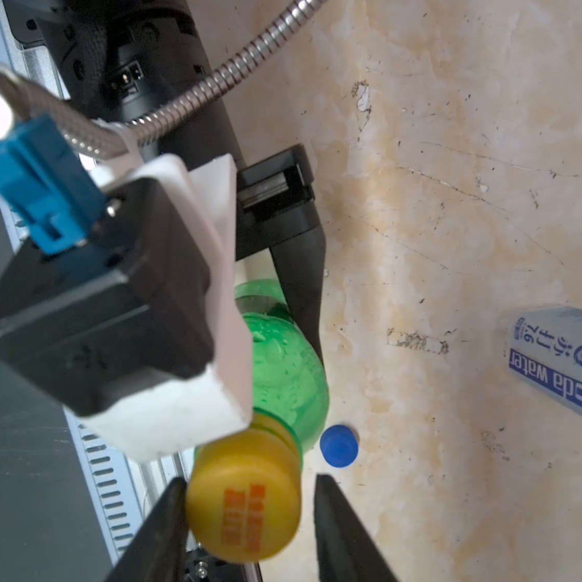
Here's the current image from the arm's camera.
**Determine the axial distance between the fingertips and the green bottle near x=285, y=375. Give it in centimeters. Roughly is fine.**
roughly 4cm

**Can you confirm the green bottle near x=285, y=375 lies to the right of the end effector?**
yes

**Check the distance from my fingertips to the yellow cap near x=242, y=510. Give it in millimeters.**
roughly 11mm

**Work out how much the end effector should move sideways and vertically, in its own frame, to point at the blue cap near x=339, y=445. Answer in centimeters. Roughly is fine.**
right 7cm and down 15cm

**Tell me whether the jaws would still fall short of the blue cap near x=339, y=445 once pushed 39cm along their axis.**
no

